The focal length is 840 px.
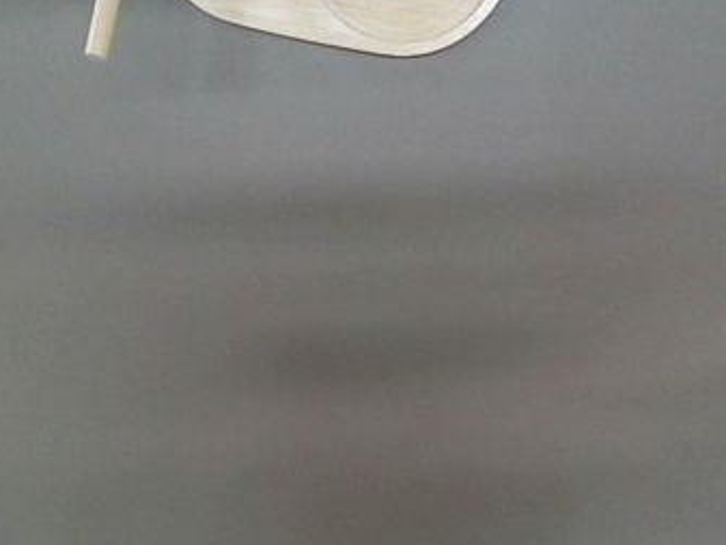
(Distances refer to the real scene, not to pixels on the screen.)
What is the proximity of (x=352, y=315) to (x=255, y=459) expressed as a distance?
129mm

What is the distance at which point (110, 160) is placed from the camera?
543mm

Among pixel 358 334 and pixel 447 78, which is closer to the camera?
pixel 447 78

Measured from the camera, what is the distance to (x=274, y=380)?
58.1 centimetres

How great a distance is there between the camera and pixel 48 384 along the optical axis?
0.586 metres

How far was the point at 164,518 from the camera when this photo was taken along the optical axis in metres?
0.613

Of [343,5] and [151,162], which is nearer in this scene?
[343,5]

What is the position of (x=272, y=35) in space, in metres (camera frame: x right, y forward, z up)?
(-0.054, 0.518, 0.144)

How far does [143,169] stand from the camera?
21.42 inches

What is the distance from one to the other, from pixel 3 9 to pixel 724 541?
2.015 feet

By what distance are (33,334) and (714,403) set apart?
0.474 metres

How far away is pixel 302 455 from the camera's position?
1.955 feet

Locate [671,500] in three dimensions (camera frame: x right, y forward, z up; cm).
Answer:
(22.8, 59.8, -16.9)

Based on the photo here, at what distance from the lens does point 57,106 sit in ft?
1.756

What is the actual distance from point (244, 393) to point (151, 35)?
0.241m

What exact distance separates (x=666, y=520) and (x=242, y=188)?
0.390m

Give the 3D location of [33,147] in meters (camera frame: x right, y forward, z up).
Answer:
(-0.207, 0.542, 0.078)

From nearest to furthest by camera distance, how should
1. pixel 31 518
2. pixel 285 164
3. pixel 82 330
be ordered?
pixel 285 164
pixel 82 330
pixel 31 518

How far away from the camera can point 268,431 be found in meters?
0.592

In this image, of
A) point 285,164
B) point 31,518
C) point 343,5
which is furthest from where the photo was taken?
point 31,518

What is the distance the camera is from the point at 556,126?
0.528 metres

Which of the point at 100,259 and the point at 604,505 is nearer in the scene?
the point at 100,259

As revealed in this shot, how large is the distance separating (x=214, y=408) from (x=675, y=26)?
15.52 inches
